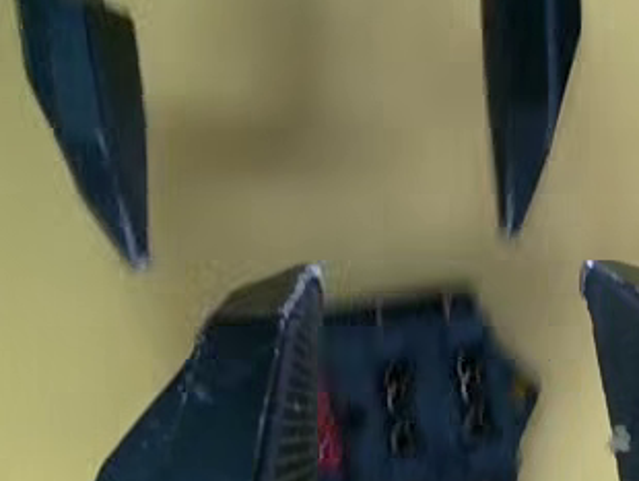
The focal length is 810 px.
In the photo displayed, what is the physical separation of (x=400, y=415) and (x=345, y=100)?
0.251 ft

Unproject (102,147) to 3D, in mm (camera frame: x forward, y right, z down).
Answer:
(150, -39, -17)

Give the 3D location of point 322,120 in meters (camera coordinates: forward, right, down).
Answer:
(0.196, 0.001, -0.029)

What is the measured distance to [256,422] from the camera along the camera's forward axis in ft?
0.218

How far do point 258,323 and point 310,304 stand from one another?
0.015 meters

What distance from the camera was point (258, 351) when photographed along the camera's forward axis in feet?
0.241

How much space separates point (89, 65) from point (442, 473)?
0.105 m

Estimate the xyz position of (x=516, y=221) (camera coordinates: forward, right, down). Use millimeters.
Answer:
(158, 39, -4)

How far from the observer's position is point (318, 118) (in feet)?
0.642

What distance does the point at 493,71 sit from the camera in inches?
6.10

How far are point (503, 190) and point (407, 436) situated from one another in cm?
5.4

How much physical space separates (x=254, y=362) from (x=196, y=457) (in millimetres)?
11

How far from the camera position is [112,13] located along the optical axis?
159 mm

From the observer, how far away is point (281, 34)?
0.652ft

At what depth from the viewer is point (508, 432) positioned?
16.6 centimetres

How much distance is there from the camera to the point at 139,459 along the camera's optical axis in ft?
0.215

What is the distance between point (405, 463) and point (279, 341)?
10.0cm

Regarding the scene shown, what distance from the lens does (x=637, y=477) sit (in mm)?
83
